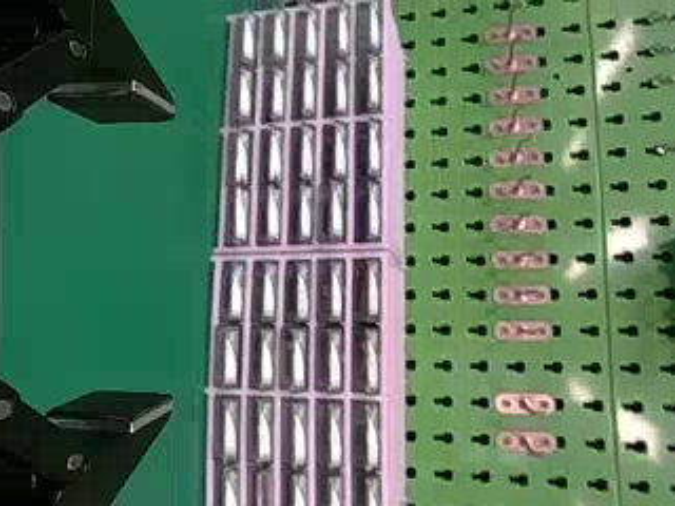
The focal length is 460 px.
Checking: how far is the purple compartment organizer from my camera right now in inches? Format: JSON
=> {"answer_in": 20.0}
